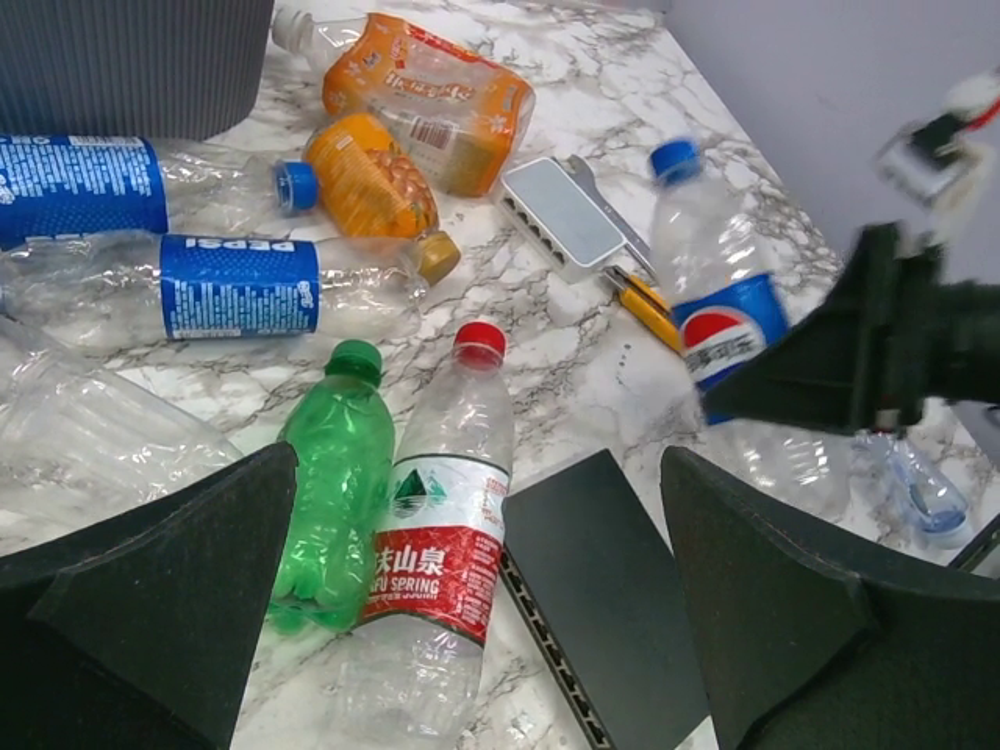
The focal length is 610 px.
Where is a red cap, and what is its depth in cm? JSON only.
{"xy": [485, 335], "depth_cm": 37.4}
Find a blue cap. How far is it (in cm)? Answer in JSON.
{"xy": [675, 163], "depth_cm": 35.7}
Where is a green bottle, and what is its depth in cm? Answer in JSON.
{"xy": [341, 436], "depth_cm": 29.6}
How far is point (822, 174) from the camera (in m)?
0.727
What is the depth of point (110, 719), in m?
0.079
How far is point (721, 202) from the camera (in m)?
0.347
